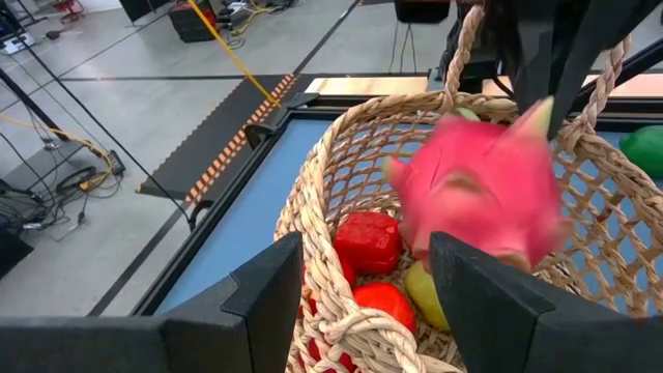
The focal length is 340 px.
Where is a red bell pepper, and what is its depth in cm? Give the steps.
Pixel: (367, 238)
Endpoints: (367, 211), (367, 274)
Size in the image = 274 − 211 = 63 px
Actual size ≈ 7.5 cm
Depth = focal length × actual size ÷ size in the image = 340 × 7.5 ÷ 63 = 40.5 cm
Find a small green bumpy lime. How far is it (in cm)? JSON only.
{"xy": [420, 285], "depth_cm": 33.3}
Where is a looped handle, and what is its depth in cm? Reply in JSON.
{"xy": [472, 20], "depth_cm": 25.1}
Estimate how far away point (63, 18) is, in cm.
519.5
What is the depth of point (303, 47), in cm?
316.6
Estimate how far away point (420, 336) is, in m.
0.33
